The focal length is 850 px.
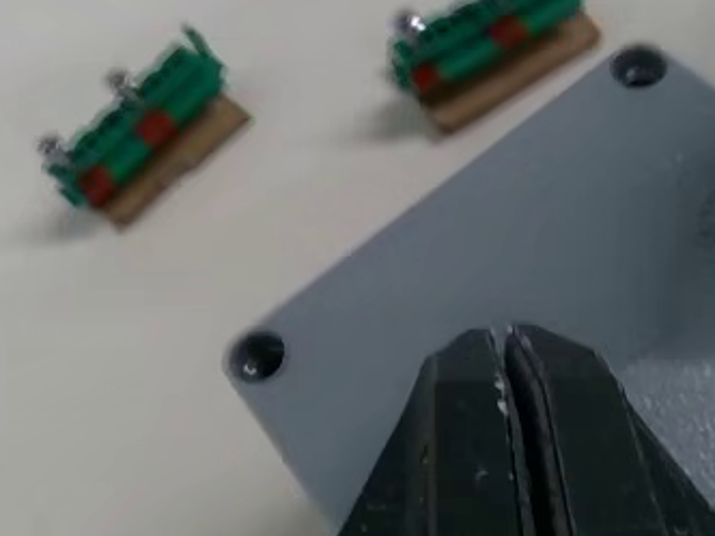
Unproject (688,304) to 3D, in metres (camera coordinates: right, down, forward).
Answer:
(0.043, 0.005, 0.107)

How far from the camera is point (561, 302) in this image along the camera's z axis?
4.42 inches

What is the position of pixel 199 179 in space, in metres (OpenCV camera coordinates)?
(-0.035, -0.020, 0.196)

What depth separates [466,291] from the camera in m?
0.117

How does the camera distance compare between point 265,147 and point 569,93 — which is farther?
point 265,147

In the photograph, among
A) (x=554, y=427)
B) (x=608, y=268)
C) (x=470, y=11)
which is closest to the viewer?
(x=554, y=427)

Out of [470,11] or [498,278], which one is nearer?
[498,278]

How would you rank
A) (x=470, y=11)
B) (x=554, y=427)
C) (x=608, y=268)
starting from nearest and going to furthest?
(x=554, y=427), (x=608, y=268), (x=470, y=11)

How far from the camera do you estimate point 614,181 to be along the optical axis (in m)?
0.119

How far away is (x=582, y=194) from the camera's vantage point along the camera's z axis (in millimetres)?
120

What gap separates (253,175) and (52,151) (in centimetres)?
4.5

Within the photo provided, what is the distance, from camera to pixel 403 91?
0.194 m

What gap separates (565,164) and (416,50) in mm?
69

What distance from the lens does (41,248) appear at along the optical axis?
0.644ft

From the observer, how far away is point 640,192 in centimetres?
11.8

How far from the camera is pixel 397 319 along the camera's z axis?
11.8 cm

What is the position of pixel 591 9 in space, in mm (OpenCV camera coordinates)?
(54, -60, 194)

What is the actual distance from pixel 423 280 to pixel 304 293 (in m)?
0.017

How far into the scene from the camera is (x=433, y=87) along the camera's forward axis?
0.187 m

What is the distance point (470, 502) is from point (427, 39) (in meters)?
0.137

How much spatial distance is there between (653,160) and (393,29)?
0.322ft

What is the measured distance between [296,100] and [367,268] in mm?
88

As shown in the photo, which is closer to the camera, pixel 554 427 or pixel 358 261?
pixel 554 427
